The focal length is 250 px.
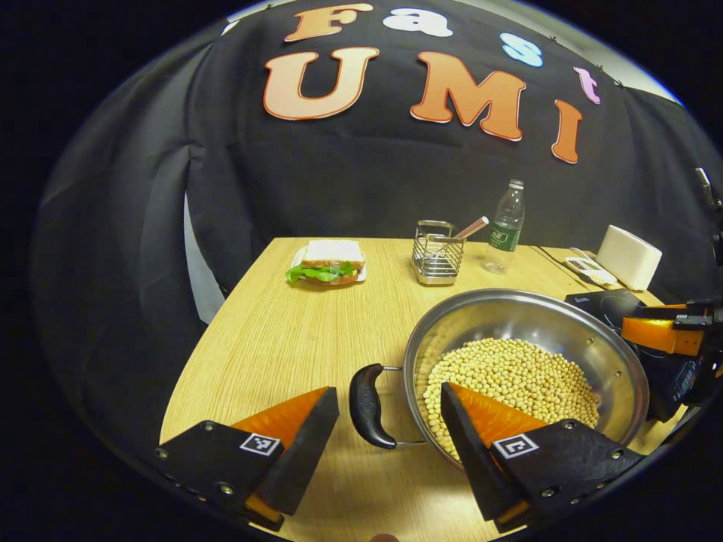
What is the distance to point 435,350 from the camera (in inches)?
9.29

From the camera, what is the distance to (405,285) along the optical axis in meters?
0.430

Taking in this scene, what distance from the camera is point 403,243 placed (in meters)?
0.632

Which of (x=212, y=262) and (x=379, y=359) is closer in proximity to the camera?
(x=379, y=359)

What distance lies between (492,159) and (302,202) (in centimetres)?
60.2

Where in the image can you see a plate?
[300, 258]

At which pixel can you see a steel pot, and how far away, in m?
(508, 316), 0.264 m

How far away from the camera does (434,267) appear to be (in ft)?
1.390

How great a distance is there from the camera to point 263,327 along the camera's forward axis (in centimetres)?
30.5

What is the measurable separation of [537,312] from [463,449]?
10.06 inches

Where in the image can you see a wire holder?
(437, 256)

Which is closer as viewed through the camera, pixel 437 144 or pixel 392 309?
pixel 392 309

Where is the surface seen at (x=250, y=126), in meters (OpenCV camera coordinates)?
(-0.336, -0.469, 0.525)

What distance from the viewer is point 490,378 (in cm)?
21.0

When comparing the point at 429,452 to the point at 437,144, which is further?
the point at 437,144

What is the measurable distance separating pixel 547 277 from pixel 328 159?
2.239 ft

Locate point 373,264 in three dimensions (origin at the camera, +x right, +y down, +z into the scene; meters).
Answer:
(0.026, -0.015, 0.503)

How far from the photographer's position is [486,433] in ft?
0.245

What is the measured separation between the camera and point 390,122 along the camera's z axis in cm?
54.7

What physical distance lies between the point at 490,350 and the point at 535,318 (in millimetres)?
82
